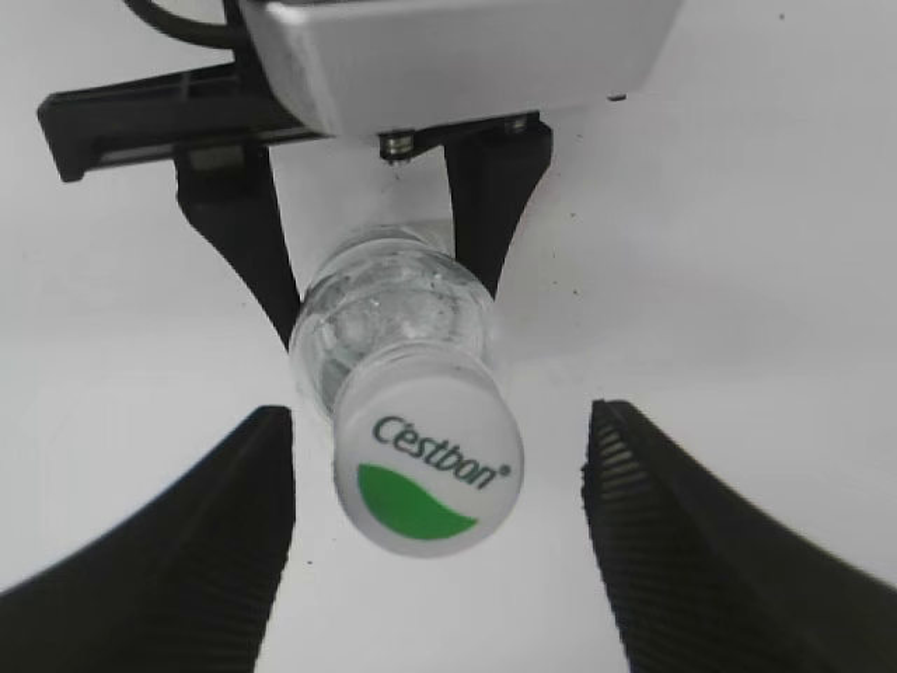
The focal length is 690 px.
<question>how far the bottle from gripper fingers
Report lengths in centimeters. Leave out the unit.</question>
<answer>1.4</answer>
<question>what's the side-to-side gap from the fingers to the cap
Report lengths in centimeters.</question>
<answer>0.3 left</answer>
